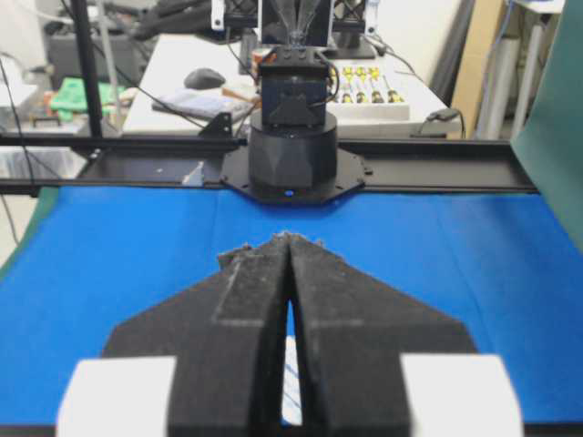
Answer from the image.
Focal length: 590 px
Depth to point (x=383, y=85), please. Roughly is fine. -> The distance from the camera to point (x=383, y=85) is 1.26 m.
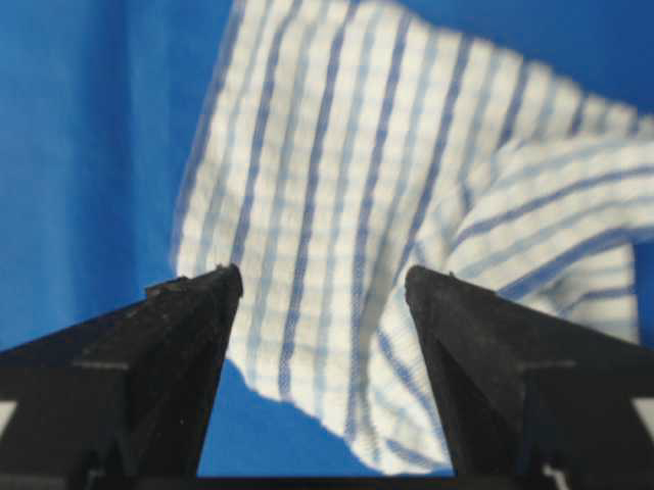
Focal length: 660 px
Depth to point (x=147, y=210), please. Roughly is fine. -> The distance from the camera to point (x=147, y=210) is 0.29 m.
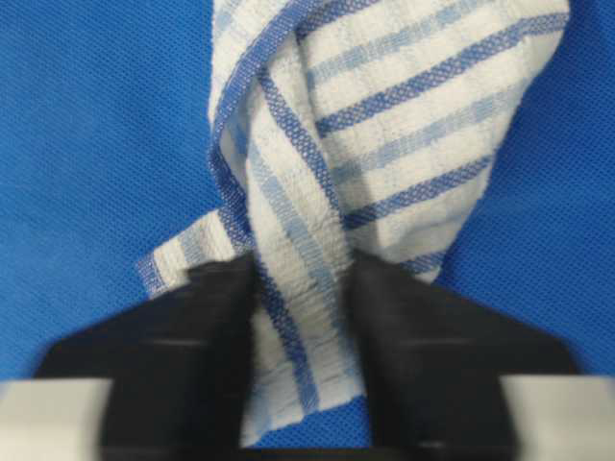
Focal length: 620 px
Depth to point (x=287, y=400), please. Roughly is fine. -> The distance from the camera to point (x=287, y=400) is 0.17 m.
